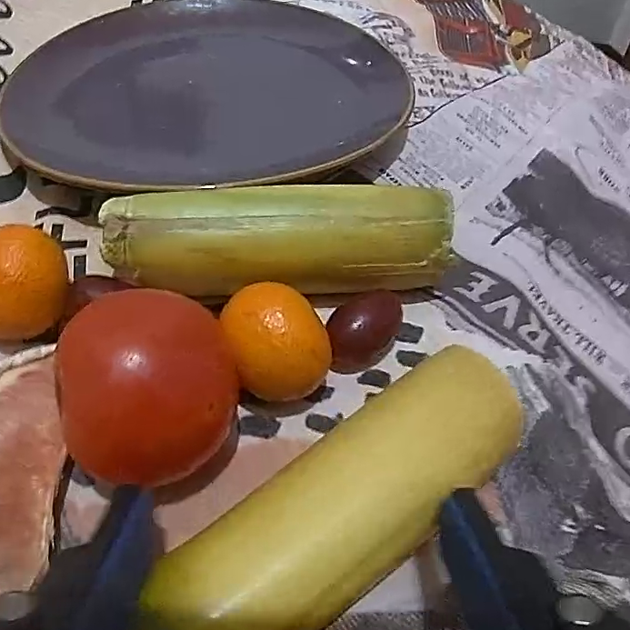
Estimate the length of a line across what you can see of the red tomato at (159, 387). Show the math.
Actual size ≈ 4.3 cm
Edges: (58, 387), (238, 387)
Size in the image = 238 − 58 = 180 px
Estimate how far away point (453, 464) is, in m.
0.122
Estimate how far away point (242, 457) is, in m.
0.150
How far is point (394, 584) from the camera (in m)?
0.128
